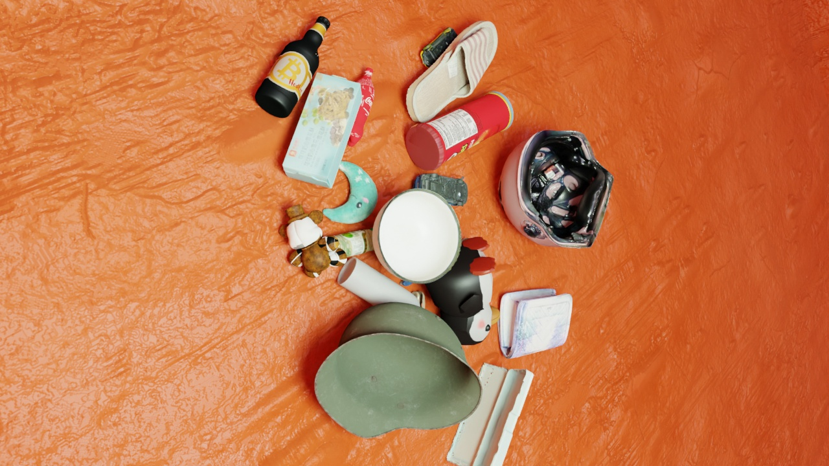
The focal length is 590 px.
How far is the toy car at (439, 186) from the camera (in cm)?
110.0
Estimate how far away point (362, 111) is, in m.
0.98
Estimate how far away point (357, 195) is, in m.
0.98
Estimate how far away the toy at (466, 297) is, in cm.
106.3
